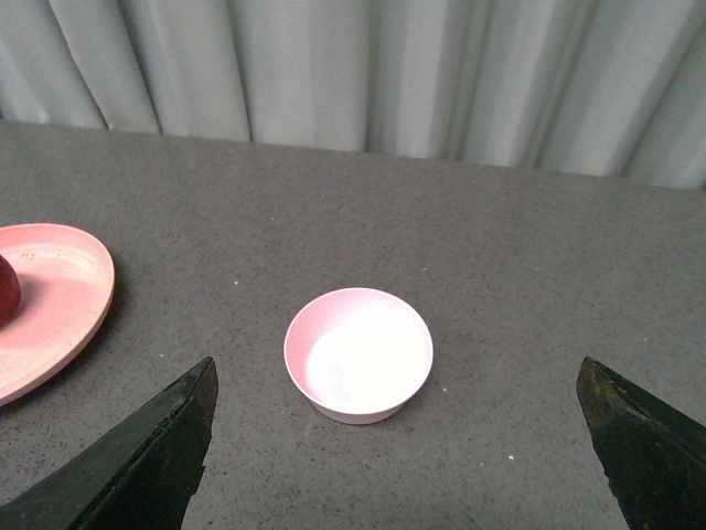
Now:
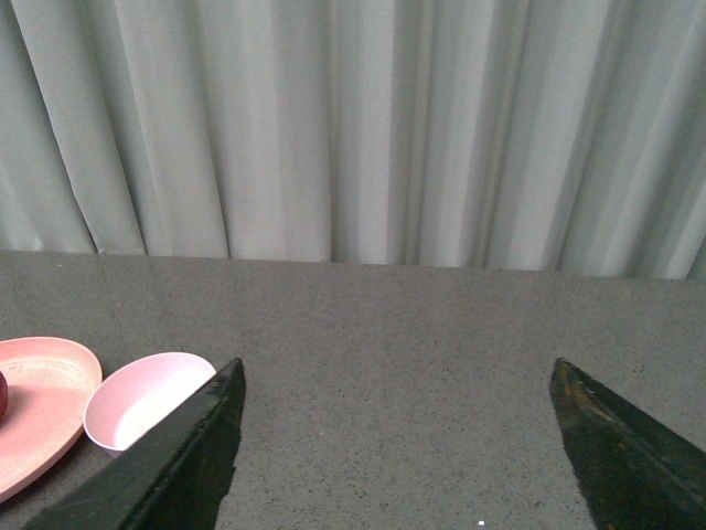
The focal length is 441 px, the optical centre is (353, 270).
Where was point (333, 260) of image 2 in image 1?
[367, 149]
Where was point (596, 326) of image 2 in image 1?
[662, 247]
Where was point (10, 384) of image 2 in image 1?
[21, 273]
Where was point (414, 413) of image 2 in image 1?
[447, 333]
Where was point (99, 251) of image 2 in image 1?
[110, 126]
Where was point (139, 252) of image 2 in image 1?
[152, 130]
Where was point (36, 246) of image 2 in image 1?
[42, 118]
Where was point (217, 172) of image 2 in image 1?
[236, 37]
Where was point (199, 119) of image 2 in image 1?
out of view
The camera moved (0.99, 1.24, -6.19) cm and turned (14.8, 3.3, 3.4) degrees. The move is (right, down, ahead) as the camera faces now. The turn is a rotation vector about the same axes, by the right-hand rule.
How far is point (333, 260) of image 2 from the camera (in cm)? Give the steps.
Match in image 1: (367, 149)
Lens distortion: small
Corrected for the turn = (367, 149) rotated by (-14.8, -3.3, -3.4) degrees = (338, 266)
Parallax in y = 266 - 260 = 6 px, too small to triangulate
Depth by eye ≈ 77.7 cm
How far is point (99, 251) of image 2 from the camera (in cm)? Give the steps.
Match in image 1: (110, 126)
Lens distortion: small
Corrected for the turn = (110, 126) rotated by (-14.8, -3.3, -3.4) degrees = (83, 257)
Parallax in x = 83 - 99 = -16 px
Pixels from centre = 83 - 353 = -270 px
Depth = (focal length · move right - pixels from centre · move ahead) / parallax = (441 · 0.99 - (-270) · (-6.19)) / (-16) = (436.59 - 1671.3) / (-16) = -1234.71 / (-16) = 77.2 cm
